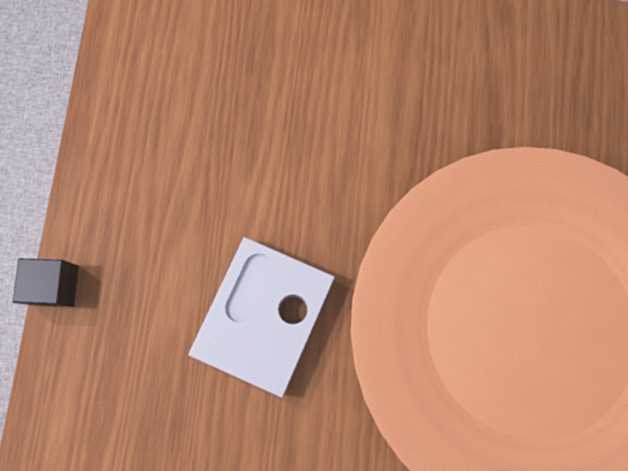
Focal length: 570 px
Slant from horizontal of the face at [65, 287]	90°
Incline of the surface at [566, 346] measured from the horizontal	0°
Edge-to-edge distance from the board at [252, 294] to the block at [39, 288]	87 mm
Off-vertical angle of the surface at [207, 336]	90°
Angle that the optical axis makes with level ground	79°
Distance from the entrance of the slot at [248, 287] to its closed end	4 mm
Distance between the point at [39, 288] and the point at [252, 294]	133 mm
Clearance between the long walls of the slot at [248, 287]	18 mm
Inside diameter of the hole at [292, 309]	19 mm
